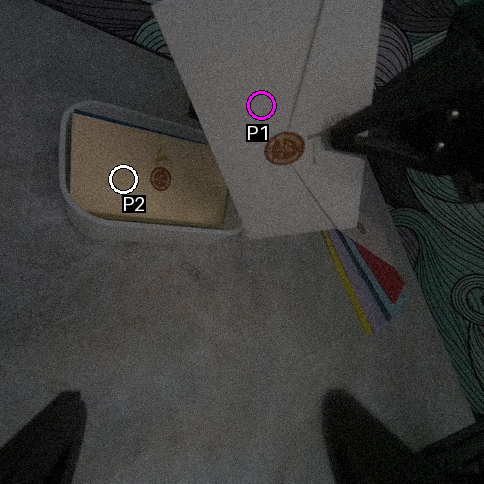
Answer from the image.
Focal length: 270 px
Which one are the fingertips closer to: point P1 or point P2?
Point P1
